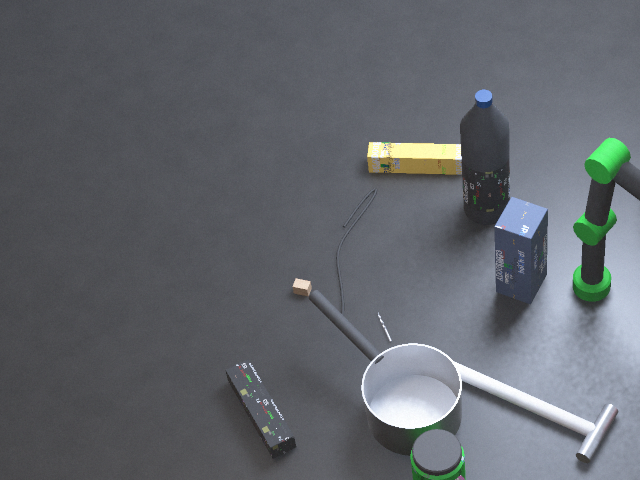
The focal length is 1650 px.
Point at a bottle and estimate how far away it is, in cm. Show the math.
Pixel: (485, 160)
Opposite edges: (461, 158), (509, 156)
Size in the image = √((509 − 461)² + (158 − 156)²) = 48 px
Actual size ≈ 8.6 cm
Depth = focal length × actual size ÷ size in the image = 1650 × 8.6 ÷ 48 = 295.6 cm
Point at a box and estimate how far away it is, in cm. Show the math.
Pixel: (260, 409)
Opposite edges: (248, 416), (272, 402)
Size in the image = √((272 − 248)² + (416 − 402)²) = 28 px
Actual size ≈ 4.9 cm
Depth = focal length × actual size ÷ size in the image = 1650 × 4.9 ÷ 28 = 288.8 cm
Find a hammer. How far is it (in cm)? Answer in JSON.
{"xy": [548, 411], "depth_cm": 281.7}
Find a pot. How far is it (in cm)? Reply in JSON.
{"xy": [403, 387], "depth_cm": 289.9}
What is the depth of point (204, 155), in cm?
328.2
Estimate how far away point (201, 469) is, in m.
2.84
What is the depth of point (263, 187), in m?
3.22
